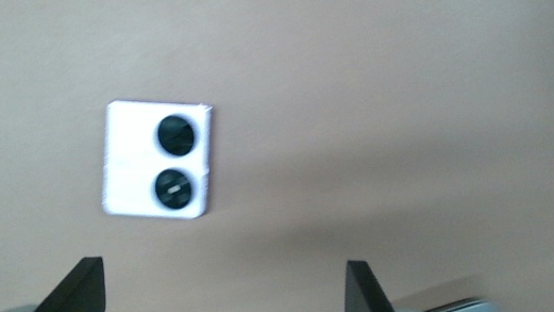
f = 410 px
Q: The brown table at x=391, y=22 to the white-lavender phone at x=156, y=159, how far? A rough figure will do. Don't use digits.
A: Eight inches.
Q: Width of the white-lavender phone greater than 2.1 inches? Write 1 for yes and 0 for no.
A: 1
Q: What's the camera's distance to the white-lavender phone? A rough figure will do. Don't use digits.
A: Twelve inches.
